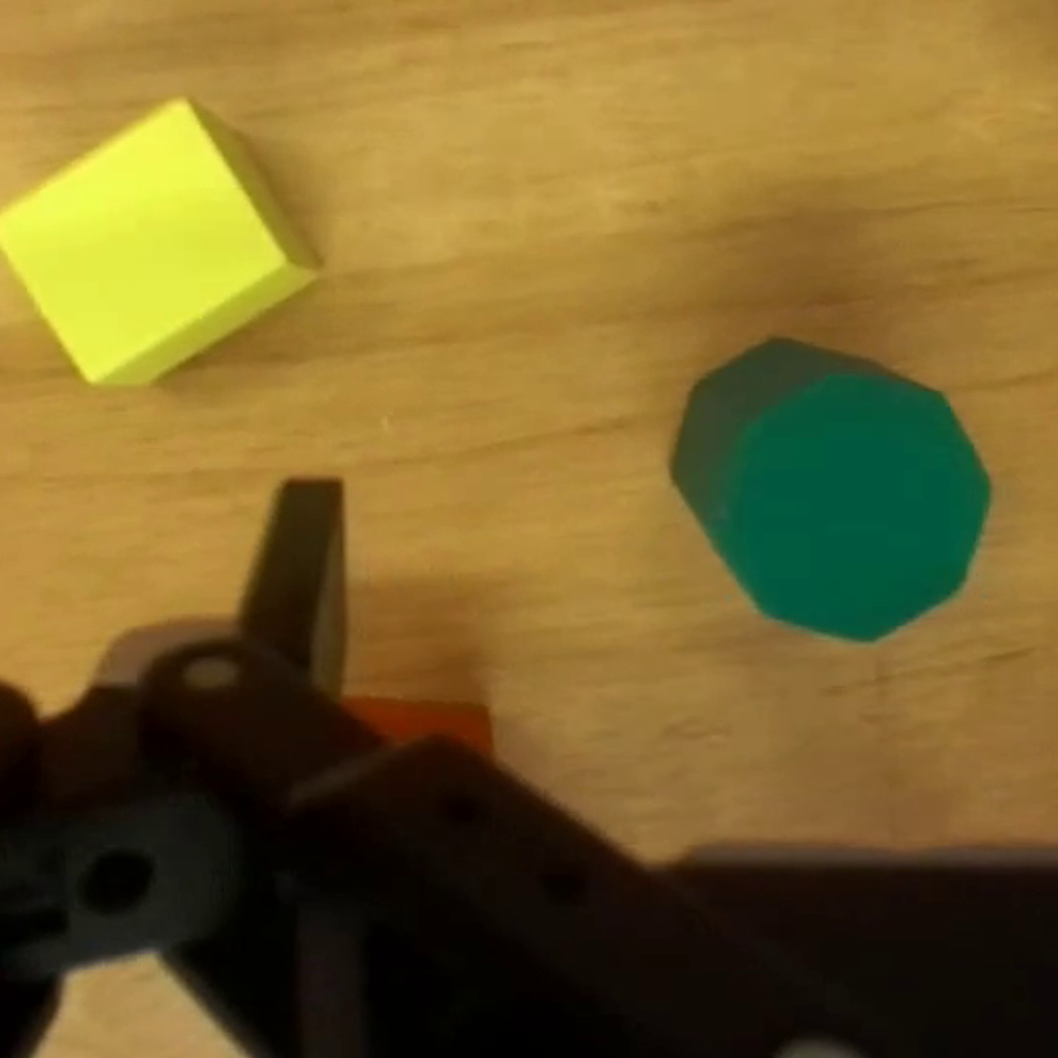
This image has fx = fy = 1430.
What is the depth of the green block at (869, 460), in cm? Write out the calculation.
Real span ≈ 3.7 cm
Opposite edges: (719, 554), (951, 409)
Apparent span = √((951 - 719)² + (554 - 409)²) = 274 px
Distance = focal length · real span / apparent span = 1430 · 3.7 / 274 = 19.3 cm
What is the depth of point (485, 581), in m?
0.240
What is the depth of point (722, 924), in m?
0.079
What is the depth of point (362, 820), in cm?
9.0
